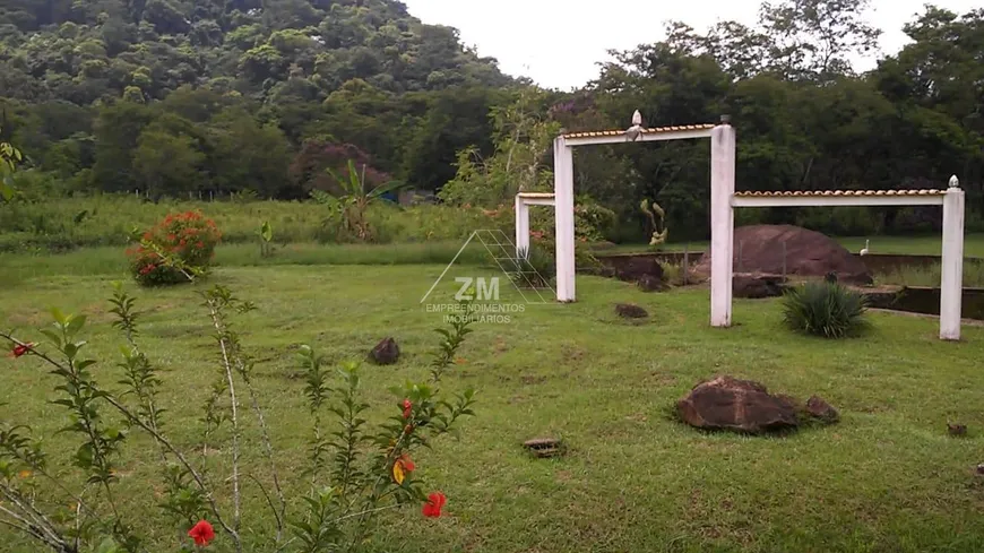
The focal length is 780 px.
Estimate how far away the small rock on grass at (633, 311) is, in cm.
877.3
